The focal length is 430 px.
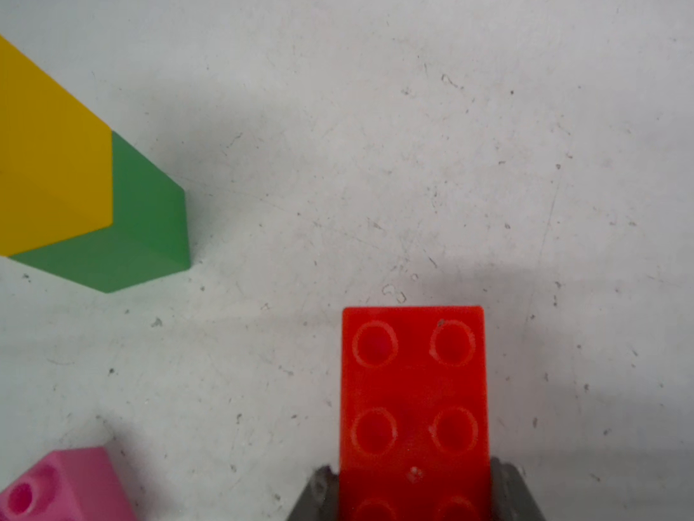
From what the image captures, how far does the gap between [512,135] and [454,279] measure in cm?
5.4

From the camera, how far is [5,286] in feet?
0.57

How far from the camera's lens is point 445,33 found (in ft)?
0.53

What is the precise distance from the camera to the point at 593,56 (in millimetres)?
144

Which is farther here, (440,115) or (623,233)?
(440,115)

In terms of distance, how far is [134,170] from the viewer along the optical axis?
0.14m

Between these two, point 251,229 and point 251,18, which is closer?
point 251,229

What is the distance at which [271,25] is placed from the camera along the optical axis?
7.19 inches

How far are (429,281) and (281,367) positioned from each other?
5.3 centimetres

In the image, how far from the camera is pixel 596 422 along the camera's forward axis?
11.3 cm

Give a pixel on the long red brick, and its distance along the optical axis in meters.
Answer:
(412, 387), 0.087 meters

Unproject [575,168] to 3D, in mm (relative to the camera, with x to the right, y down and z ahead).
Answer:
(78, -29, 134)

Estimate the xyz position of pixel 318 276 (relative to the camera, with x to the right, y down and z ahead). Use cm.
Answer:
(-0.8, 0.5, 14.6)

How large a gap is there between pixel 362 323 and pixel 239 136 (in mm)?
106

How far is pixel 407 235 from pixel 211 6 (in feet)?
0.43

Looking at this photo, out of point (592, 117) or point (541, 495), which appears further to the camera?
point (592, 117)

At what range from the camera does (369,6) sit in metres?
0.17

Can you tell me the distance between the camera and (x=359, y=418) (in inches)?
3.45
